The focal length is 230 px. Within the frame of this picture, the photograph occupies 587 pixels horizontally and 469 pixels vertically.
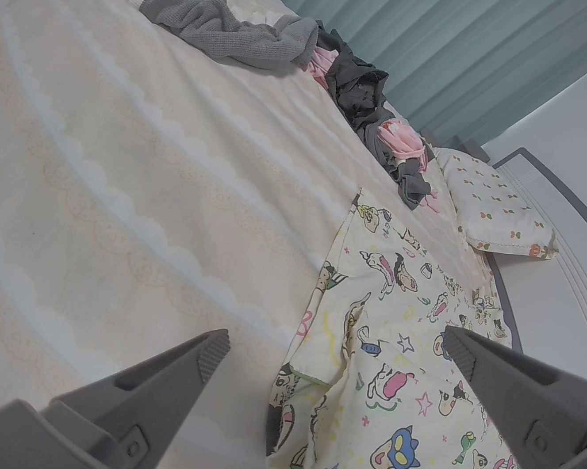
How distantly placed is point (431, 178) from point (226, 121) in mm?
658

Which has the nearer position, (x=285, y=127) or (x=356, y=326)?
(x=356, y=326)

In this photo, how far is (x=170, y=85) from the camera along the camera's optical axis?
7.39 inches

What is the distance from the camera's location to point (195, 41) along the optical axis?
23.1cm

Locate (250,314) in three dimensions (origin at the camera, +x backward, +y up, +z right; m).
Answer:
(-0.151, -0.053, -0.030)

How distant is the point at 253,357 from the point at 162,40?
331mm

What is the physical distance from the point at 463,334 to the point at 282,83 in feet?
1.331

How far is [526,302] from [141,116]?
0.993 meters

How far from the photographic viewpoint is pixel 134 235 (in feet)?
0.426

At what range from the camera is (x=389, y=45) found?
0.987 meters

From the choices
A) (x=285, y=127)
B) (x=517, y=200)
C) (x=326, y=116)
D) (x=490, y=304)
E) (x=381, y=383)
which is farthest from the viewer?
(x=517, y=200)

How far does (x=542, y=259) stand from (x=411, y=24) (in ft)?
4.430

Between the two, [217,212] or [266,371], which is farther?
[217,212]

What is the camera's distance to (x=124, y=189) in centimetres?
13.7

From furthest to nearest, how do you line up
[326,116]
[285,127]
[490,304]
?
[490,304] → [326,116] → [285,127]

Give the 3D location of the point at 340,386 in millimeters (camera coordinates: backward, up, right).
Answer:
(-128, -96, 26)

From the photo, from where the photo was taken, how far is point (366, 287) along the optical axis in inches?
7.34

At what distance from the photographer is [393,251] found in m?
0.276

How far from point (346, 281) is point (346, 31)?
4.871 feet

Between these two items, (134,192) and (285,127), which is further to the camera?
(285,127)

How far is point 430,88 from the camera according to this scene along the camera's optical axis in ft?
3.528

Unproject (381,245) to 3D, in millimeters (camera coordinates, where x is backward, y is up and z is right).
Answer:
(-274, -14, 109)

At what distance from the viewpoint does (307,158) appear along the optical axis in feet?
0.864
